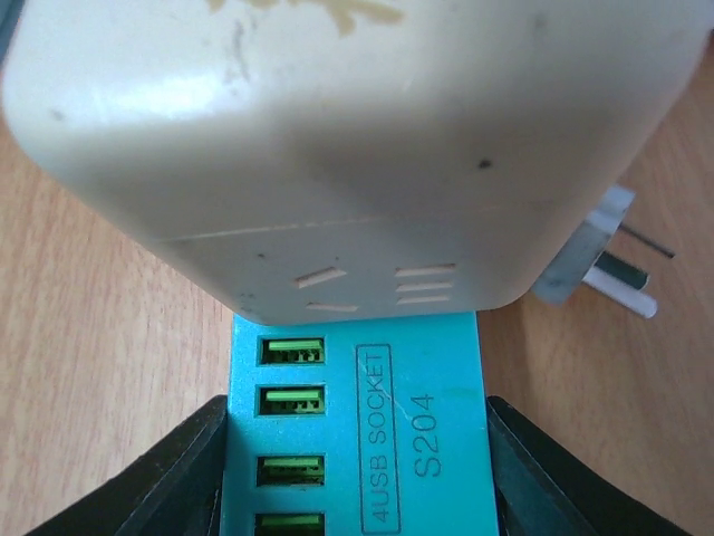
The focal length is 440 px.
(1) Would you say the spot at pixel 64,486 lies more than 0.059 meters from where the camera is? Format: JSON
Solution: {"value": true}
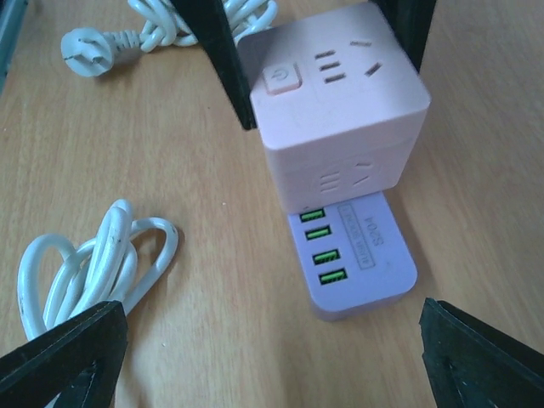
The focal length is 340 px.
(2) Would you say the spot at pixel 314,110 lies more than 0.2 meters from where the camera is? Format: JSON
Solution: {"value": false}
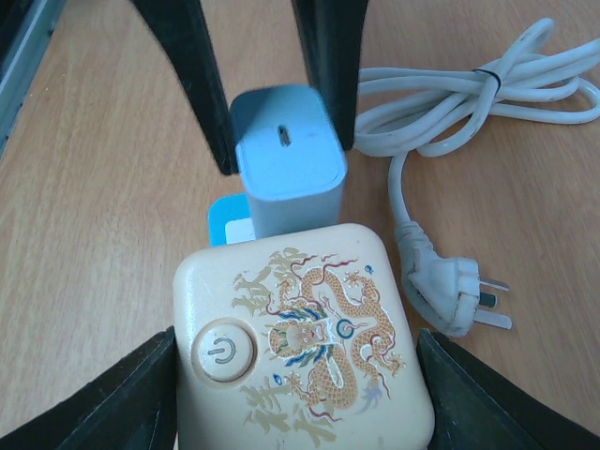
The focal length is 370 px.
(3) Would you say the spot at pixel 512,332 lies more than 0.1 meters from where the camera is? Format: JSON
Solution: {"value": true}
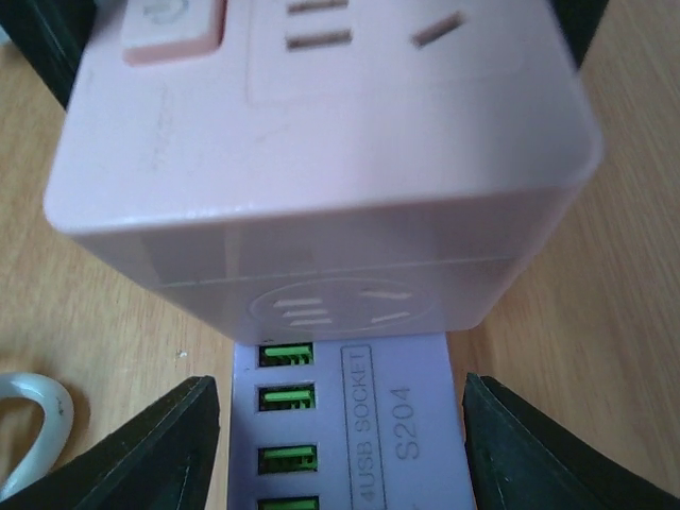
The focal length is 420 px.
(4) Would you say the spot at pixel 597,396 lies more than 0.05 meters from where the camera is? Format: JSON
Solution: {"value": true}
